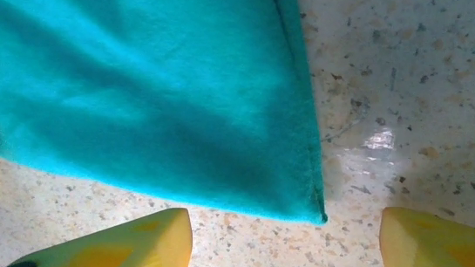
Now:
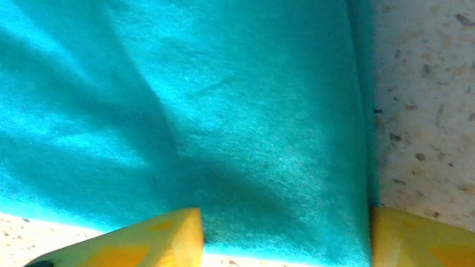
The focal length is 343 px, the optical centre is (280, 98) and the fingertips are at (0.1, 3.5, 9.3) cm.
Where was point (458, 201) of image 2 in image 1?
[420, 166]
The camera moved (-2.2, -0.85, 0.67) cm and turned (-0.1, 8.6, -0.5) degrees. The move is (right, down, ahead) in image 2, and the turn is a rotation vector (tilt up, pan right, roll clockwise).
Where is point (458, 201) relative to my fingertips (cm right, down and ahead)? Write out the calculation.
In image 1: (420, 166)
Lens distortion: small
With the camera's turn undone = (420, 166) rotated by (0.1, -8.6, 0.5) degrees = (362, 163)
Shift in x = 362 - 458 = -96 px
Pixels from centre = 362 - 280 = 82 px
Depth = (focal length * move right - pixels from centre * move ahead) / shift = (343 * (-2.2) - 82 * 0.67) / (-96) = (-754.6 - 54.94) / (-96) = -809.54 / (-96) = 8.4 cm
Right of the camera = (x - centre x) * depth / focal length = (458 - 280) * 8.4 / 343 = 4.4 cm
Down from the camera = (y - centre y) * depth / focal length = (201 - 98) * 8.4 / 343 = 2.5 cm
Offset = (right, down, depth) - fingertips = (4.4, 2.5, 8.4) - (0.1, 3.5, 9.3) = (4.3, -1.0, -0.9) cm
Would the fingertips close on that exact spot? maybe
